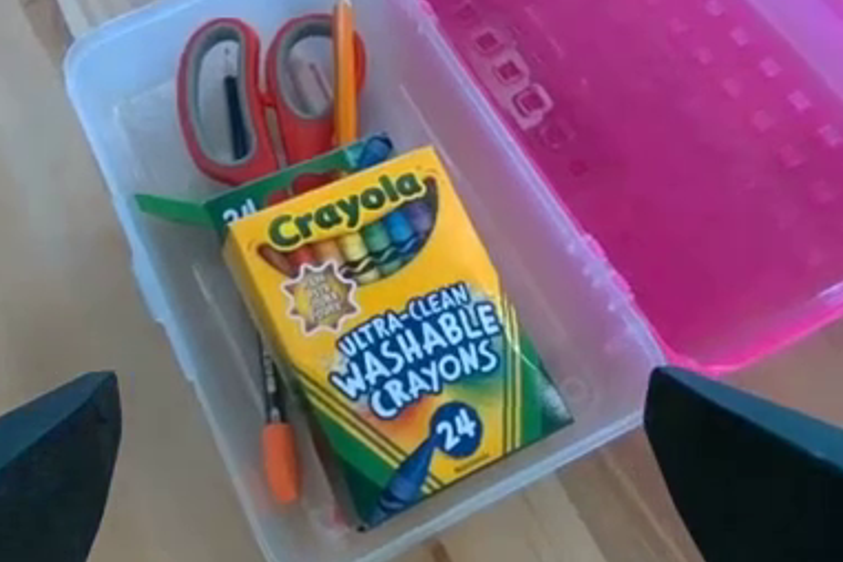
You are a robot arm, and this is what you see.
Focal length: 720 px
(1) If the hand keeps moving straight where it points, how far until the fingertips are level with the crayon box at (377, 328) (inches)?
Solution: 3.7 inches.
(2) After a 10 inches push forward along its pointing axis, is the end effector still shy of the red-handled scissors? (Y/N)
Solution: N.
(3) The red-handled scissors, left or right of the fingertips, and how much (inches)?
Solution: 1.4 inches to the left.
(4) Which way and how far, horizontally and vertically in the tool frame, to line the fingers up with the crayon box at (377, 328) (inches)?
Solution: 0.2 inches to the right, 1.2 inches down.
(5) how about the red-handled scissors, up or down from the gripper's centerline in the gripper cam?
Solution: Up.
